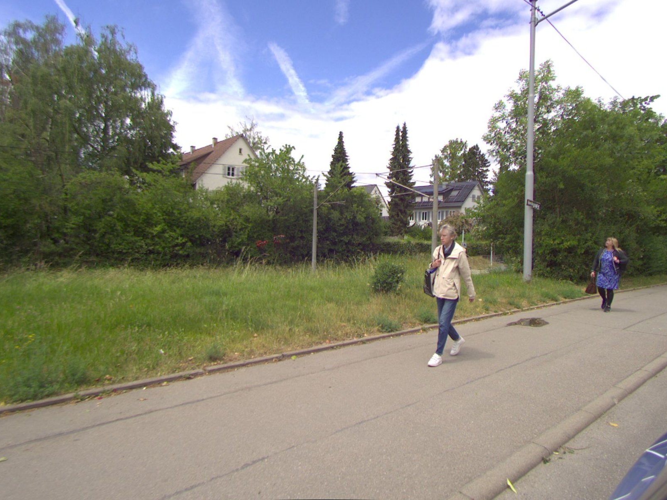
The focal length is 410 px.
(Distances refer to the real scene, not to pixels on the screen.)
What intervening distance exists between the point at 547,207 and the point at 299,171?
20080mm

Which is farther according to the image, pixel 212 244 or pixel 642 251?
pixel 212 244

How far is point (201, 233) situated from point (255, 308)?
77.4ft

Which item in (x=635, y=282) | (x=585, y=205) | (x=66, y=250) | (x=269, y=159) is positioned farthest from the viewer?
(x=269, y=159)

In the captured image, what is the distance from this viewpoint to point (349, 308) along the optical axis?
24.0 feet

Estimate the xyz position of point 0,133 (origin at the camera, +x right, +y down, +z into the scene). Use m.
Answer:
(-25.78, -8.71, 31.50)

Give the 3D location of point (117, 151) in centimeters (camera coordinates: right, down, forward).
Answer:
(-1669, -730, 3166)

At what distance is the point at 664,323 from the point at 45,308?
420 inches

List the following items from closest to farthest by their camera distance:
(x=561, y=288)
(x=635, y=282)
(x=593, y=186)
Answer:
(x=561, y=288) < (x=593, y=186) < (x=635, y=282)

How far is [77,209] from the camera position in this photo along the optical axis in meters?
25.0

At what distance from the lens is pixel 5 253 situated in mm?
23653

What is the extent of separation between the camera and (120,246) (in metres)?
26.1

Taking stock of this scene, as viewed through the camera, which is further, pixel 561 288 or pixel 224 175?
pixel 224 175

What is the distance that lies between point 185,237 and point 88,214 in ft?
19.3

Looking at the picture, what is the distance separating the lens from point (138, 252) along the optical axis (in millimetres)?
26774

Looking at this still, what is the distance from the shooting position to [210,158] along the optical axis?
44.7 meters

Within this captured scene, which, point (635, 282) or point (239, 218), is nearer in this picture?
point (635, 282)

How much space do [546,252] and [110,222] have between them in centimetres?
2435

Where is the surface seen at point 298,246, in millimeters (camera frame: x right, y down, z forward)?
(-2826, -283, 33442)

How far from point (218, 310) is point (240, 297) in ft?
3.00

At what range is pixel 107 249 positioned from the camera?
85.8 ft

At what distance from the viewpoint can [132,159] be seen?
3331 centimetres

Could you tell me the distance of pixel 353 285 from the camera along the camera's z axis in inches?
380
